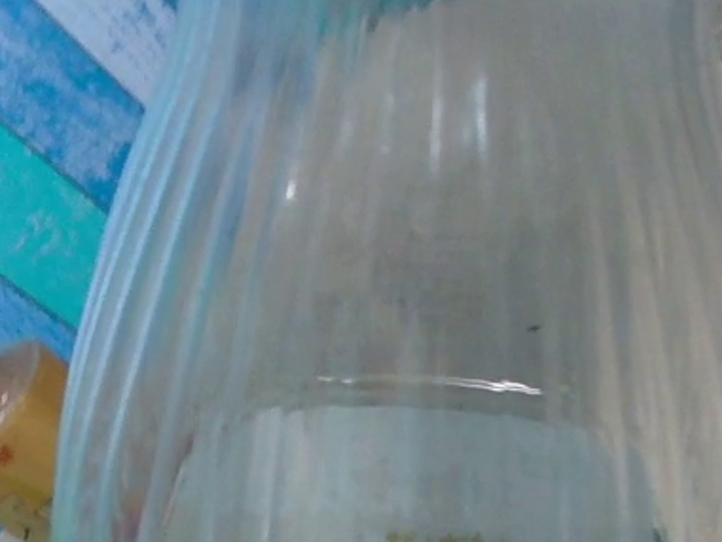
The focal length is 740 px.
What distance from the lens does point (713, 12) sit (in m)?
0.411

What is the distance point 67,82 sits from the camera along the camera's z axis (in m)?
0.613

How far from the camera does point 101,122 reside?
2.065 ft

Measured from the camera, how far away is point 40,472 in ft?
0.918

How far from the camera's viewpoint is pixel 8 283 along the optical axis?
56.5cm

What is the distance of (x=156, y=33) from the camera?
67.3cm

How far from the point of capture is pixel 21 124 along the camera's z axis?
23.05 inches

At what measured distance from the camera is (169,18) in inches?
26.89

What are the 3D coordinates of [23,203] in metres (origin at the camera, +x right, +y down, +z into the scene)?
(-0.255, -0.050, 0.579)

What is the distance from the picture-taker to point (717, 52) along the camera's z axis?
386 millimetres
